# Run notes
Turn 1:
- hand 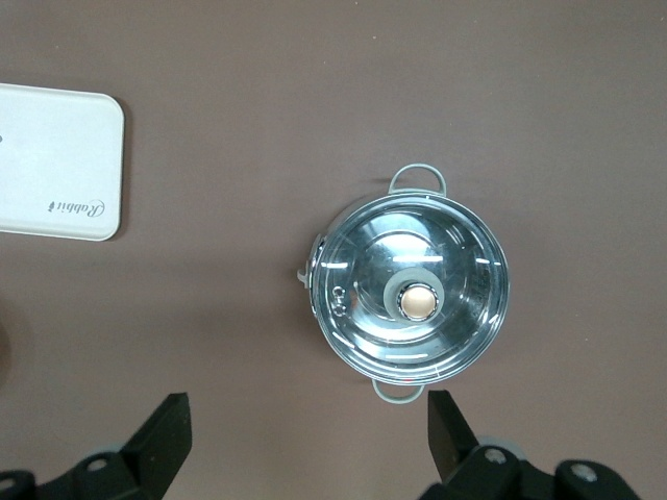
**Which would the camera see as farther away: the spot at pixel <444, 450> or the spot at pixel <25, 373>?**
The spot at pixel <25, 373>.

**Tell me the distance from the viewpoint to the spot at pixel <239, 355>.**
25.3 inches.

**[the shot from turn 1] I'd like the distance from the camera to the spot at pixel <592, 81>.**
23.1 inches.

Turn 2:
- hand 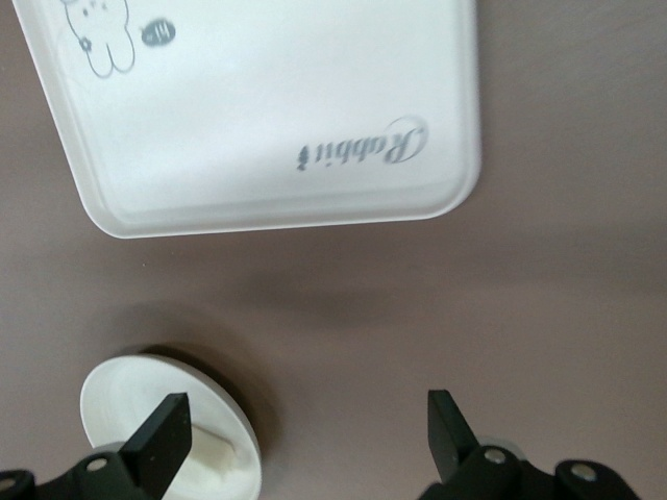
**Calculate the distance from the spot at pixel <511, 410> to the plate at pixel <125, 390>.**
13.7 inches.

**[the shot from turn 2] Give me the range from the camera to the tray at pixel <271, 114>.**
10.5 inches.

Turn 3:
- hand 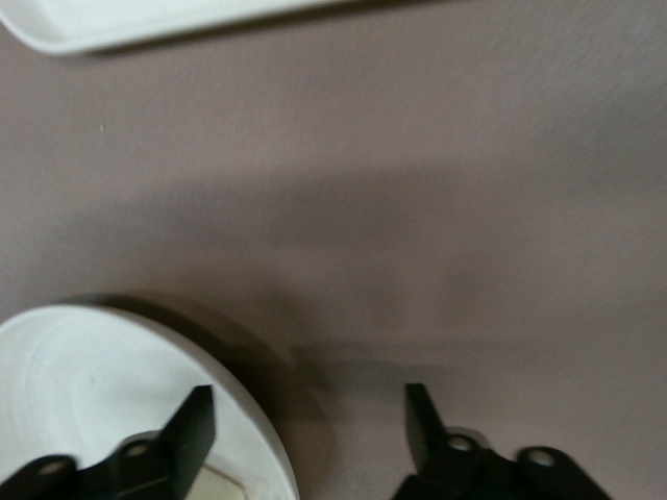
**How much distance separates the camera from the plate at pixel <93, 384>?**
8.6 inches.

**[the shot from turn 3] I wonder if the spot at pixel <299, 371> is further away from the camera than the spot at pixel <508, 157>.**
Yes.

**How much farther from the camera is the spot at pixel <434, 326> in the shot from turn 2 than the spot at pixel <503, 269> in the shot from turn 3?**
5.6 inches.

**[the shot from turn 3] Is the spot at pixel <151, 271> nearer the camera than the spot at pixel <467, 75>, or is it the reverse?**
The spot at pixel <467, 75>.

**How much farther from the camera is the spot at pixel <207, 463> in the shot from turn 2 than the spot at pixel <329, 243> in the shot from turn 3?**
8.4 inches.

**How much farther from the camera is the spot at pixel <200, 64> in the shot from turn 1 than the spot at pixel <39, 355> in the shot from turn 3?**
15.1 inches.

